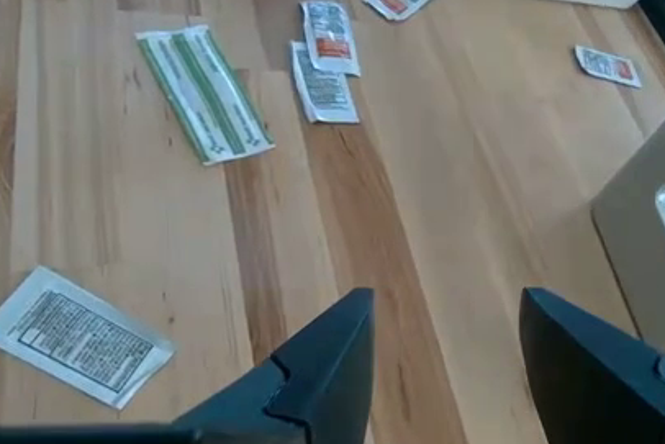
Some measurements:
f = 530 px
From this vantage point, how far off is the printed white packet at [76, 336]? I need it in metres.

Maybe 0.205 metres.

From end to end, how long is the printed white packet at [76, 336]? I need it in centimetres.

Somewhere around 6.2 centimetres.

